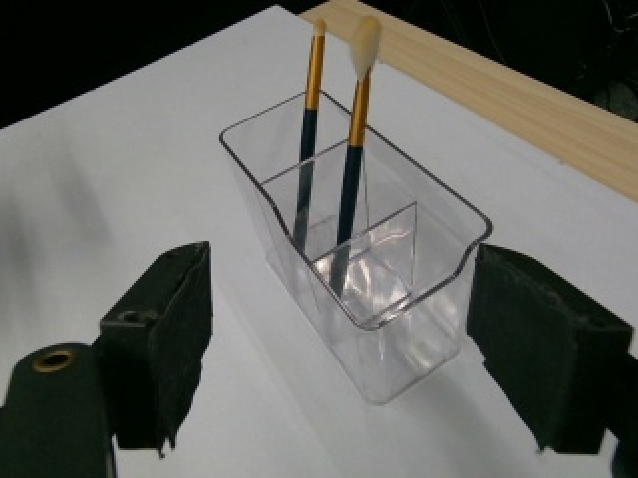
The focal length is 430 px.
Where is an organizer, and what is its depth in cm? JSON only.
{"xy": [387, 317], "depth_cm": 15.9}
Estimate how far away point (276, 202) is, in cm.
21.3
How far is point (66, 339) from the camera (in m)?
0.285
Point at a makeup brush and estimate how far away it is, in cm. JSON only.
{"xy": [318, 42], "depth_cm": 21.8}
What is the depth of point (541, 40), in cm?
128.0
